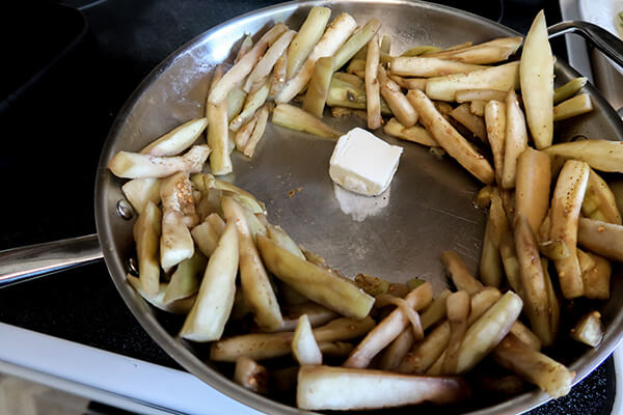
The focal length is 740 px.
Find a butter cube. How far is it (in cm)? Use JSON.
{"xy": [363, 163], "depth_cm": 41.5}
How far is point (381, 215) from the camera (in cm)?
41.8
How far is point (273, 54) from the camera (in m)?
0.44
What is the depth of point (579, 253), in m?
0.37
